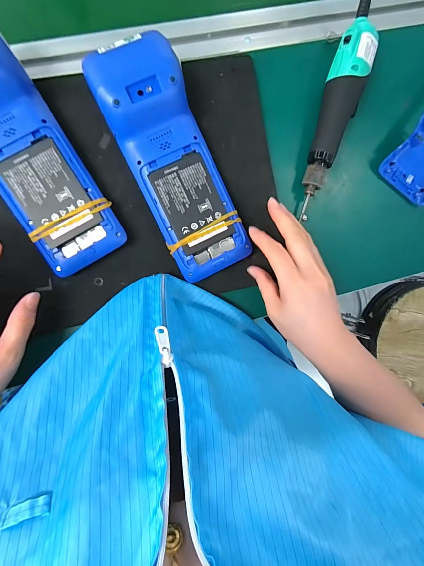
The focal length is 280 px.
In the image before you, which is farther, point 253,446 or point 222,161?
point 222,161

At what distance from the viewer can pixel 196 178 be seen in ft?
0.936

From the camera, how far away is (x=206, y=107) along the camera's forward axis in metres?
0.301

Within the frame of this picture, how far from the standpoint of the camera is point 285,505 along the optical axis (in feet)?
0.587

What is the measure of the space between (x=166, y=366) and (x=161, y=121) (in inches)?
8.91

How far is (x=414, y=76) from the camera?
36.0cm

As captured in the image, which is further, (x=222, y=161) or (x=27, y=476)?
(x=222, y=161)

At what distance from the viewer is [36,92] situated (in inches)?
10.36

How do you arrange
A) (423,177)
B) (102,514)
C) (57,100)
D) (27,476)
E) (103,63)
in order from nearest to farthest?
1. (102,514)
2. (27,476)
3. (103,63)
4. (57,100)
5. (423,177)

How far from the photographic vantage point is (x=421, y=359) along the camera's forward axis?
64.5cm

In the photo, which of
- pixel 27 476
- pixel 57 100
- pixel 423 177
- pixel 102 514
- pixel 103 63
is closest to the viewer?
pixel 102 514

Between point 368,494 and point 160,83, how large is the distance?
0.362m

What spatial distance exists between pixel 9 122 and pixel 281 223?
269 millimetres

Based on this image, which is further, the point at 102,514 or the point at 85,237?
the point at 85,237

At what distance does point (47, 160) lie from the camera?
0.266 meters

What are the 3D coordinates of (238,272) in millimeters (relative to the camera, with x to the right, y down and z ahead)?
(31, -12, 327)

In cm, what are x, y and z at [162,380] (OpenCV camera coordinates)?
(-3.6, 7.1, 20.4)

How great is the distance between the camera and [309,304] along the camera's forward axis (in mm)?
257

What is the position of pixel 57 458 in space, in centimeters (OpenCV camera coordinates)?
(-10.4, 11.8, 18.8)

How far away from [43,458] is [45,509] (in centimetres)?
3.1

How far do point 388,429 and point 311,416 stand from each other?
111 mm

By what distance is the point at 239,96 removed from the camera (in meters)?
0.306

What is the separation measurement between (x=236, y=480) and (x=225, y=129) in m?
0.323
